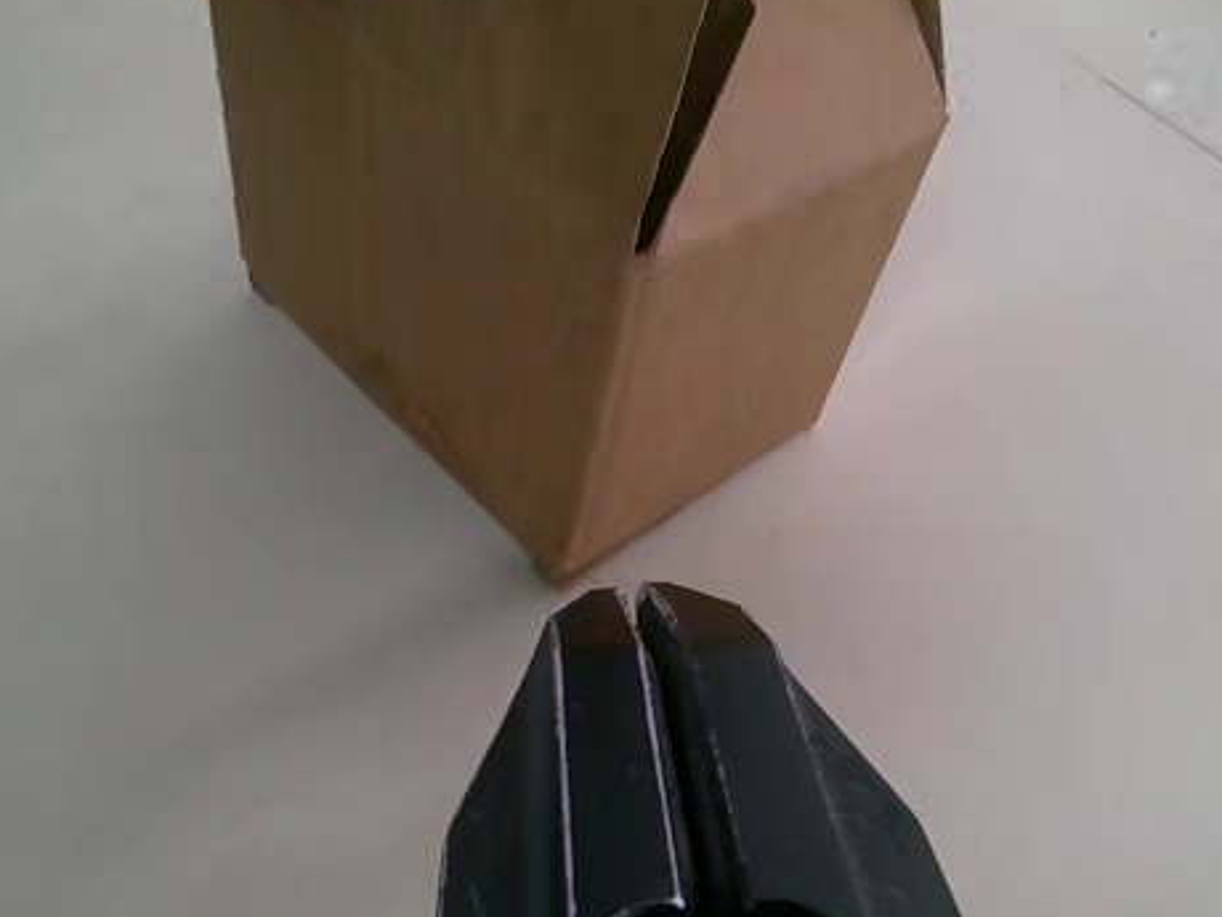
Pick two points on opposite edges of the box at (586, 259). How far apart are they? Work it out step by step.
Real span ≈ 11.3 cm
Edges: (245, 259), (885, 259)
Apparent span = 885 - 245 = 640 px
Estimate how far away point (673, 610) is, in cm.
8.3
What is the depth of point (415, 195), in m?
0.155
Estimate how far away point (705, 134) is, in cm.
12.9
